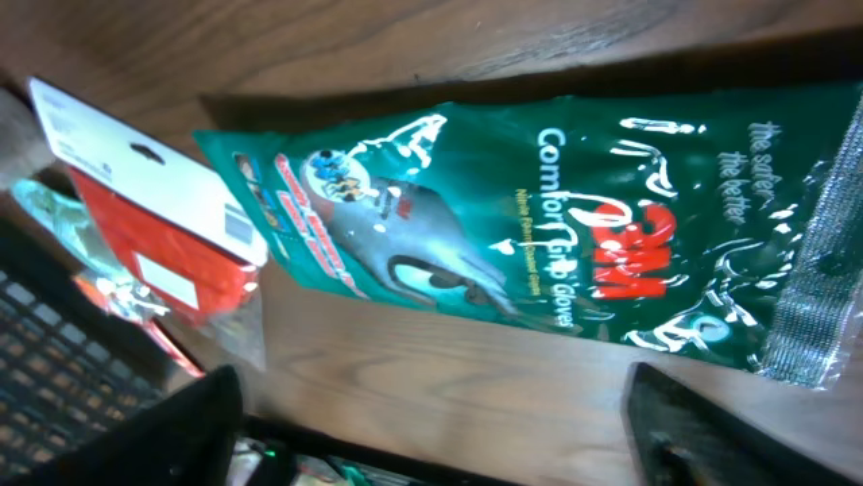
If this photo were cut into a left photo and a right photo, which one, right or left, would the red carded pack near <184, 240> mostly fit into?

left

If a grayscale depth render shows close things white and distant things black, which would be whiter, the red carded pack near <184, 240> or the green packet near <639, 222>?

the green packet

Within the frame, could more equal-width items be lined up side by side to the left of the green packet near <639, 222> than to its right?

yes

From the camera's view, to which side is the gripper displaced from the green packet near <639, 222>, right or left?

left

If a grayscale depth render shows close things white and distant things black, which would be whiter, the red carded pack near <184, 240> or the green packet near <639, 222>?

the green packet

